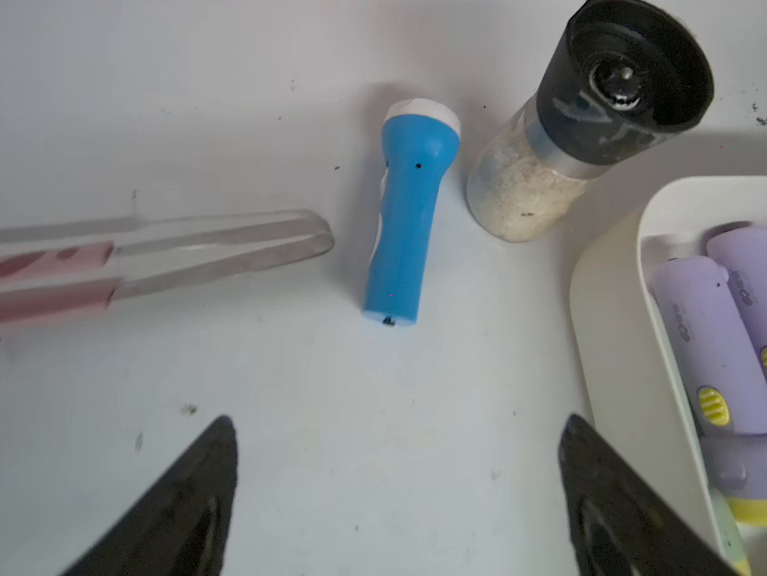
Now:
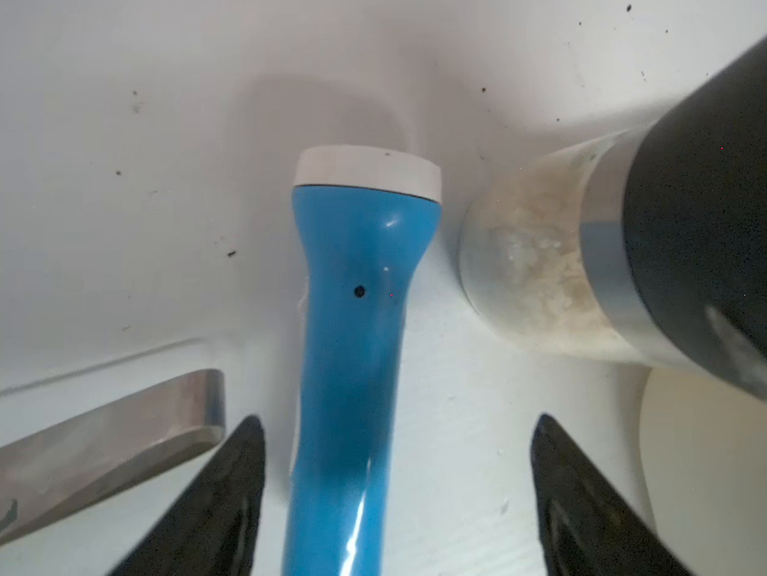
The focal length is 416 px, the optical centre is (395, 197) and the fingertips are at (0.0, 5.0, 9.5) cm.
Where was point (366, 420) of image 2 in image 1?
[416, 224]
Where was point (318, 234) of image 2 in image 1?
[397, 139]
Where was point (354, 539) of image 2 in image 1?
[407, 278]
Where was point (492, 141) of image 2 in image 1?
[488, 131]
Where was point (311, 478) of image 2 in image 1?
[386, 249]
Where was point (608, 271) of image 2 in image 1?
[538, 139]
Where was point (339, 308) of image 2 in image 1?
[406, 174]
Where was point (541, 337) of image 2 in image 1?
[509, 196]
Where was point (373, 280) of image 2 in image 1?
[425, 161]
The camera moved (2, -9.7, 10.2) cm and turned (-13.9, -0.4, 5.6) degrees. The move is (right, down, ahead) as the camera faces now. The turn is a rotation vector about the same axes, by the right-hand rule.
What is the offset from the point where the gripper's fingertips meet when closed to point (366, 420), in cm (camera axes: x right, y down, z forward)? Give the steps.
Match in image 1: (416, 224)
Lens distortion: small
With the camera's turn undone = (416, 224) rotated by (13.9, 0.4, -5.6) degrees = (417, 120)
Disparity in y = 120 - 420 = -300 px
Pixels from centre = 120 - 197 = -77 px
Depth = (focal length · move down - pixels from centre · move ahead) / disparity = (416 · (-9.7) - (-77) · 10.2) / (-300) = (-4035.2 - (-785.4)) / (-300) = -3249.8 / (-300) = 10.8 cm
Right of the camera ≈ -0.7 cm
Down from the camera ≈ 5.4 cm
Offset = (right, down, depth) - fingertips = (-0.7, 5.4, 10.8) - (0.0, 5.0, 9.5) = (-0.7, 0.4, 1.3) cm
Between the fingers? maybe
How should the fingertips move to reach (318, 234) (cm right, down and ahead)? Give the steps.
Match in image 1: (397, 139)
Lens distortion: small
With the camera's turn undone = (397, 139) rotated by (13.9, 0.4, -5.6) degrees = (389, 30)
Disparity in y = 30 - 234 = -204 px
Pixels from centre = 30 - 197 = -167 px
Depth = (focal length · move down - pixels from centre · move ahead) / disparity = (416 · (-9.7) - (-167) · 10.2) / (-204) = (-4035.2 - (-1703.4)) / (-204) = -2331.8 / (-204) = 11.4 cm
Right of the camera = (x - centre x) · depth / focal length = (318 - 395) · 11.4 / 416 = -2.1 cm
Down from the camera = (y - centre y) · depth / focal length = (234 - 197) · 11.4 / 416 = 1.0 cm
Offset = (right, down, depth) - fingertips = (-2.1, 1.0, 11.4) - (0.0, 5.0, 9.5) = (-2.1, -4.0, 1.9) cm
Between the fingers? no
